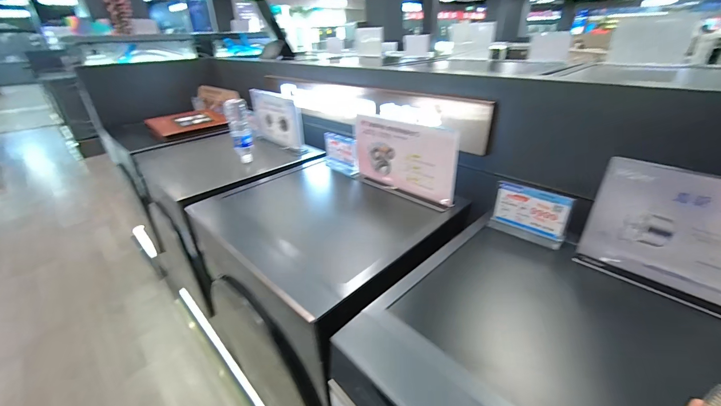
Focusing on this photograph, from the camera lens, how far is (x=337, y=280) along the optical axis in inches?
56.48

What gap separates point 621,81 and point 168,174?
6.472 ft

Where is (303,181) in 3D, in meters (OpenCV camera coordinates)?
(-0.246, -0.095, 1.334)

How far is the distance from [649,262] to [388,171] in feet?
2.057

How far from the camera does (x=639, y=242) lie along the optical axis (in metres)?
0.564

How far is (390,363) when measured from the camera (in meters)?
0.481

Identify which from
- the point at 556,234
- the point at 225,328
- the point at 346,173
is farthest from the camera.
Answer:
the point at 225,328

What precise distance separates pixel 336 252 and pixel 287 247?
22.6cm

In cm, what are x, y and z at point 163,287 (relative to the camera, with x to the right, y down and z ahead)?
(-144.2, 62.0, 225.2)

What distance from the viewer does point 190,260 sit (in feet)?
3.511

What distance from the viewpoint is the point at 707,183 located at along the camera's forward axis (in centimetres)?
47.7

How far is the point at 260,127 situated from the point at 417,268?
3.761ft

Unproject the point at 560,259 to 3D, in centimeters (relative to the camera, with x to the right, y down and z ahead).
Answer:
(46.0, 13.0, 70.7)

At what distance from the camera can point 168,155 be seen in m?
1.521

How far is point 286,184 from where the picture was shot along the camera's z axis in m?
1.311

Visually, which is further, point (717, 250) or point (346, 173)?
point (346, 173)

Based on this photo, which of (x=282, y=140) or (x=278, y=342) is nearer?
(x=278, y=342)

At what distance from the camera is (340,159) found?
3.676ft

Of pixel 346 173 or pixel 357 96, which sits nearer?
pixel 346 173

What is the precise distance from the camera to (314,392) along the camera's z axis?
28.55 inches

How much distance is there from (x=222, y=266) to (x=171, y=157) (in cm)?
79.8

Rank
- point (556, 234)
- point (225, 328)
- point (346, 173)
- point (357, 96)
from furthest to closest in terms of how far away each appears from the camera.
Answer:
point (357, 96)
point (225, 328)
point (346, 173)
point (556, 234)

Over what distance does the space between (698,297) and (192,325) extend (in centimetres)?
238.0
